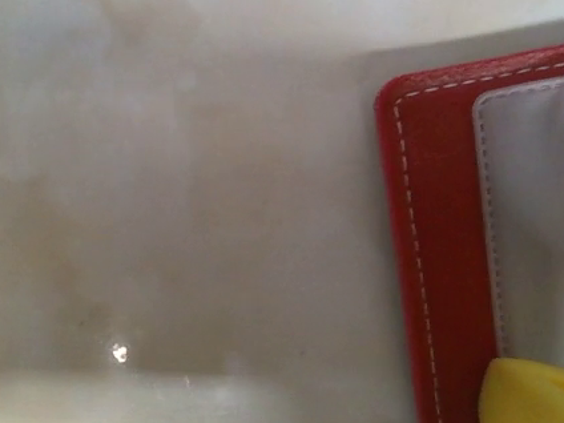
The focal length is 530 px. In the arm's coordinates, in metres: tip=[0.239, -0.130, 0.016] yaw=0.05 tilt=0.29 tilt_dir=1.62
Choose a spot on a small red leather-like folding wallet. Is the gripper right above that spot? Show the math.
Small red leather-like folding wallet: at (526, 158)
Spot straight below the gripper: (236, 361)
Offset right in the picture ≈ 0.050 m
Offset up in the picture ≈ 0.040 m
Picture right, in the arm's axes = (cos(yaw), sin(yaw)) = (cos(0.05), sin(0.05)) = (0.999, 0.050)
Picture up, in the arm's axes = (-sin(yaw), cos(yaw)) = (-0.050, 0.999)
Move = offset right × picture right + offset up × picture up = 0.050 × (0.999, 0.050) + 0.040 × (-0.050, 0.999) = (0.048, 0.042) m
New position = tip + move = (0.239, -0.130) + (0.048, 0.042) = (0.287, -0.088) m
Length of the move = √(0.048² + 0.042²) = 0.064 m
Lined up (within 0.02 m)? 0.064 ≥ 0.02, so no
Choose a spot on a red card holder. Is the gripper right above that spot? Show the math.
Red card holder: at (424, 123)
Spot straight below the gripper: (236, 361)
Offset right in the picture ≈ 0.032 m
Offset up in the picture ≈ 0.045 m
Picture right, in the arm's axes = (cos(yaw), sin(yaw)) = (cos(0.05), sin(0.05)) = (0.999, 0.050)
Picture up, in the arm's axes = (-sin(yaw), cos(yaw)) = (-0.050, 0.999)
Move = offset right × picture right + offset up × picture up = 0.032 × (0.999, 0.050) + 0.045 × (-0.050, 0.999) = (0.030, 0.047) m
New position = tip + move = (0.239, -0.130) + (0.030, 0.047) = (0.269, -0.083) m
Length of the move = √(0.030² + 0.047²) = 0.056 m
Lined up (within 0.02 m)? 0.056 ≥ 0.02, so no
